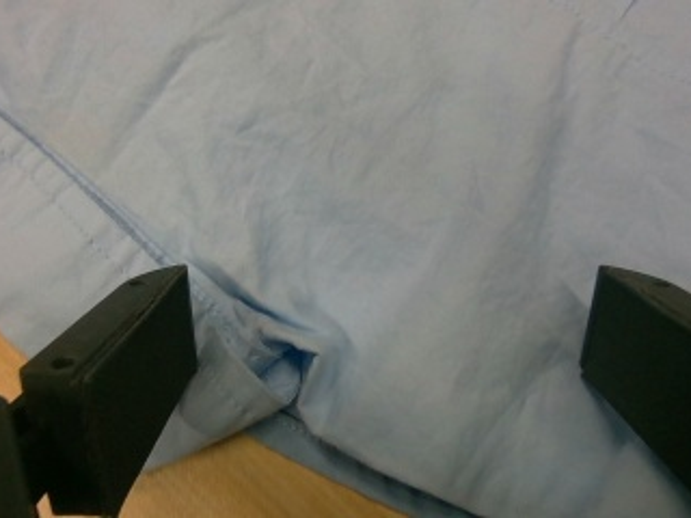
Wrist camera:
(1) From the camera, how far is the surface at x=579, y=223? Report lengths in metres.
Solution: 0.141
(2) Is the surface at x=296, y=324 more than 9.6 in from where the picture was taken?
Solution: no
